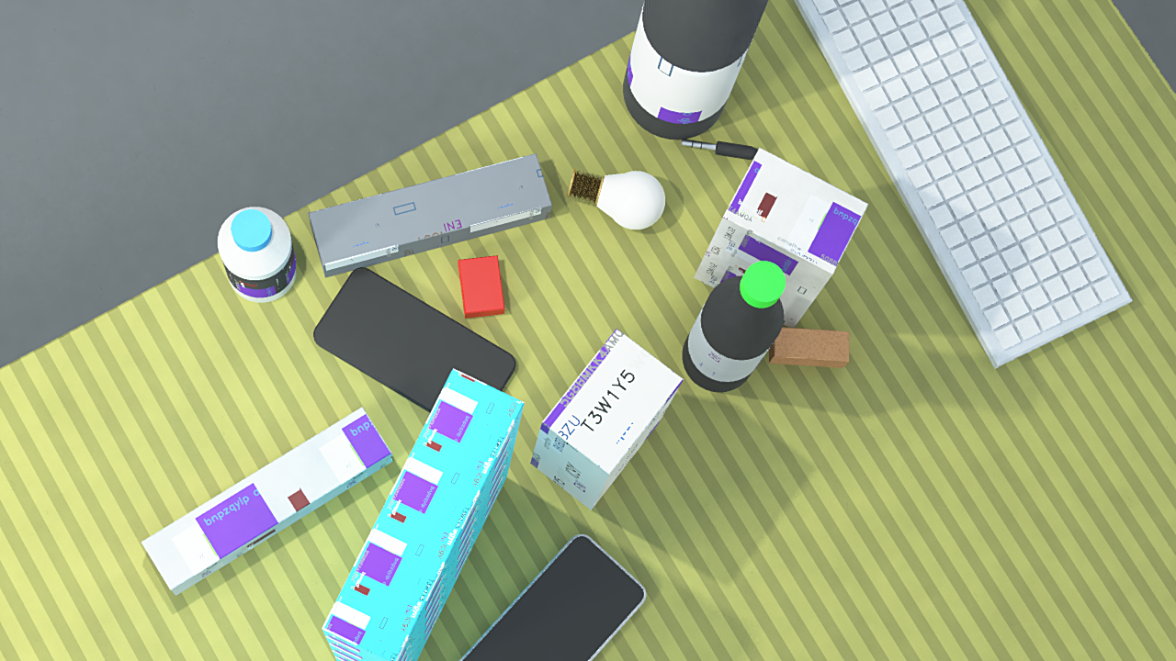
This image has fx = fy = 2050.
straight-line distance the box at (810, 348) to the block at (480, 286)	0.27 meters
depth to the box at (810, 348)	1.65 meters
camera-to-plug at (723, 149) distance	1.70 meters
the bulb at (622, 196) ↔ the plug at (723, 149) distance	0.11 meters
